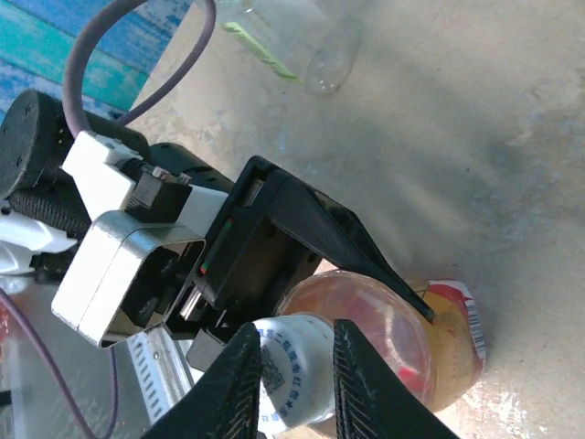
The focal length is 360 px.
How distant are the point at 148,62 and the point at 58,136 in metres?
0.526

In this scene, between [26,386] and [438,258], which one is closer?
[438,258]

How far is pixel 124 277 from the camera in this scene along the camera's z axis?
0.109 meters

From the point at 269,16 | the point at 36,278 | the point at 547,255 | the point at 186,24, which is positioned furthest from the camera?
the point at 186,24

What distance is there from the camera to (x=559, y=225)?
21.4 cm

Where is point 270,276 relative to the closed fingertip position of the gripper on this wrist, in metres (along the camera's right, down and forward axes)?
(-0.013, -0.002, 0.092)

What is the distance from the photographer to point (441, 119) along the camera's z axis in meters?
0.271

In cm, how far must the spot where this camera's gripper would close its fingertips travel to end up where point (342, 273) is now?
5.2

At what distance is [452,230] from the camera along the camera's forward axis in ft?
0.824

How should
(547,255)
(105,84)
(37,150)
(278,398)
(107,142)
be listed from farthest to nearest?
(105,84)
(547,255)
(37,150)
(107,142)
(278,398)

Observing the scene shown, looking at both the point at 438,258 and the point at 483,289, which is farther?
the point at 438,258

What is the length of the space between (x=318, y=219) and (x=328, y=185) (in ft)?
0.572

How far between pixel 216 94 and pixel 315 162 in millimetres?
195

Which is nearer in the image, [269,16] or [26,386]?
[269,16]

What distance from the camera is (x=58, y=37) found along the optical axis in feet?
1.726

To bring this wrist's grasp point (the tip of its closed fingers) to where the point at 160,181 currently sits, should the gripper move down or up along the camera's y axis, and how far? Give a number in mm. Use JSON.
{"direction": "up", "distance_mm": 45}

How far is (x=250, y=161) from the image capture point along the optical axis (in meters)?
0.173

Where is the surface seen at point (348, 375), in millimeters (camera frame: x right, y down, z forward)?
(11, 32, 72)

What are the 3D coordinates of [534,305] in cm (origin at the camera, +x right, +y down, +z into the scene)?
(14.6, 5.3, 21.4)

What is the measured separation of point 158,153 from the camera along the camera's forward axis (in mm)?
233

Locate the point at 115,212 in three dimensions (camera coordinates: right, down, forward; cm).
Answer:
(-5.8, -0.2, 11.7)

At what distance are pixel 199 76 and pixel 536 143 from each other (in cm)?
40.6

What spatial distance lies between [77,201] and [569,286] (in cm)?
27.4

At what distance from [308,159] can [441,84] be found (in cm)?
12.9

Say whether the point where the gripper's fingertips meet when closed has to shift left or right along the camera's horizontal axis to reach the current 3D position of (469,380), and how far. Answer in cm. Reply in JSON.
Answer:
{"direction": "right", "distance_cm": 9.3}

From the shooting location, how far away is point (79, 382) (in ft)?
1.720

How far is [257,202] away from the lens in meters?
0.165
